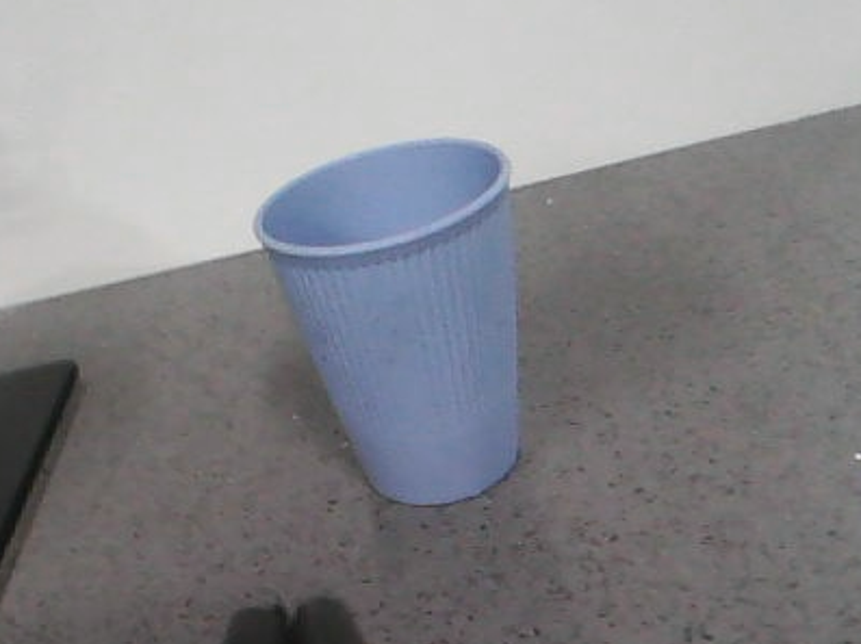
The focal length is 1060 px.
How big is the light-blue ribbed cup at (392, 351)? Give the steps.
Physical span ≈ 12.2 cm
Endpoints: (379, 147), (403, 502)
Span in the image = √((403 − 379)² + (502 − 147)²) = 356 px
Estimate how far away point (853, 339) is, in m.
0.386
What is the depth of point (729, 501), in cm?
33.0
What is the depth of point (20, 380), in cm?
51.6
